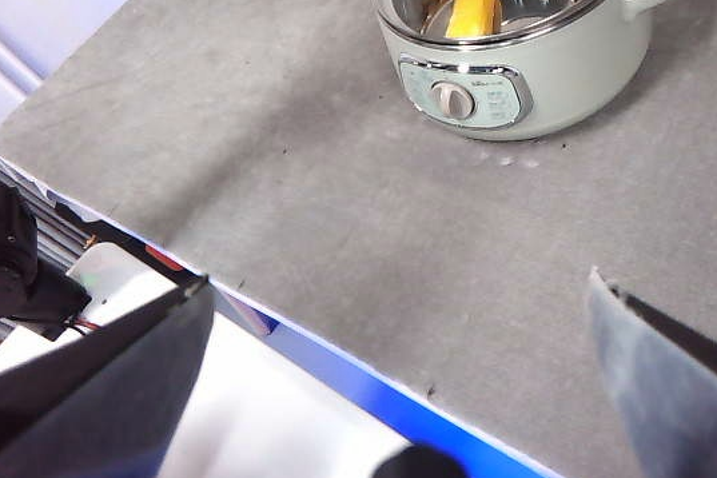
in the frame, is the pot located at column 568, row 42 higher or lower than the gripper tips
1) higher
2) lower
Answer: 1
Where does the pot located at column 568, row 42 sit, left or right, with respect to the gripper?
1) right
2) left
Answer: 1
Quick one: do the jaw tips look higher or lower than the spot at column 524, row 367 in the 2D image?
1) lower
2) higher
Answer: 2
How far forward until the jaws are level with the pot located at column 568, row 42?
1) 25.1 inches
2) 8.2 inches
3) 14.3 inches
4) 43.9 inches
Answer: 3
